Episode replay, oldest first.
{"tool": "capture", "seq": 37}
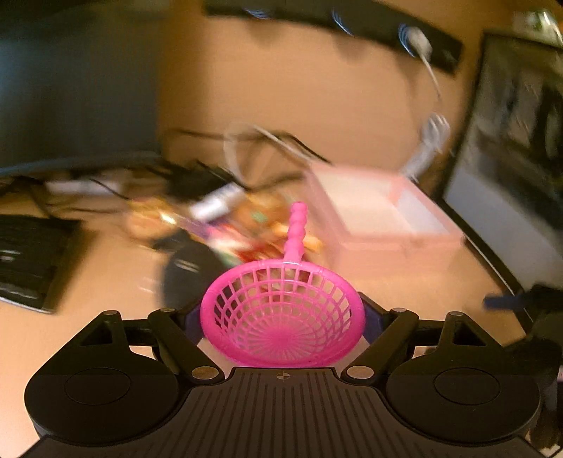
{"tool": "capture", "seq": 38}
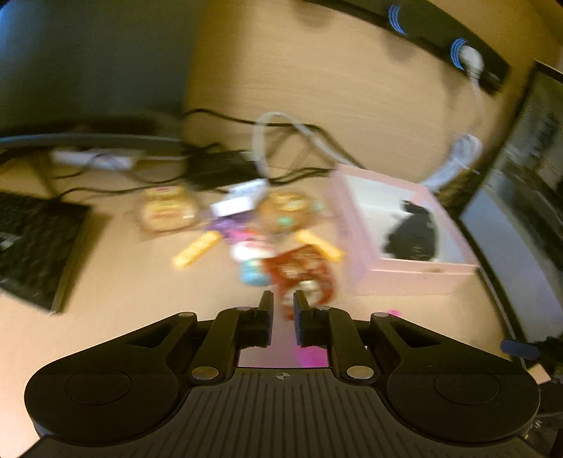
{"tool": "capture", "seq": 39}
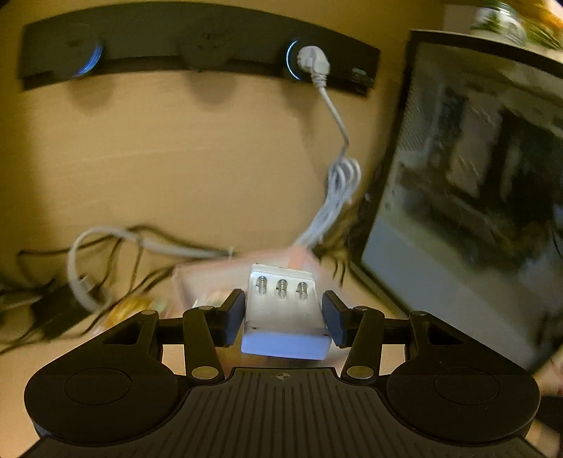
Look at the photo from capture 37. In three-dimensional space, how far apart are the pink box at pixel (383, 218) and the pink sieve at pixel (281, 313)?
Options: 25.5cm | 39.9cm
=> 39.9cm
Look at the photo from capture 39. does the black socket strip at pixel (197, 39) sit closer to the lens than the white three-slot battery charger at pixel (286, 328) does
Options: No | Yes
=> No
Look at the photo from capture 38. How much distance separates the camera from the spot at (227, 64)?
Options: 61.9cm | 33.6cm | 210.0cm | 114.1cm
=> 33.6cm
